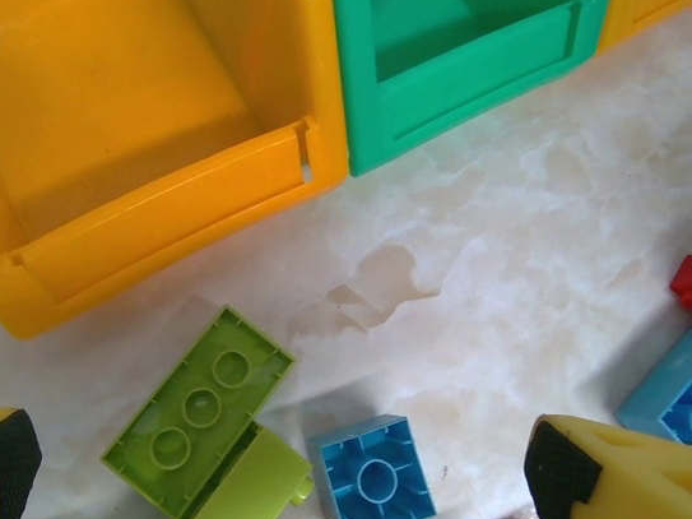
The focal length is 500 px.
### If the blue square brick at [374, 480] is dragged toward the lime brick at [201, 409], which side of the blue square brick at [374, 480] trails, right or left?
right

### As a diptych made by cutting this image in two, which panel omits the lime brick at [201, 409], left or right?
right

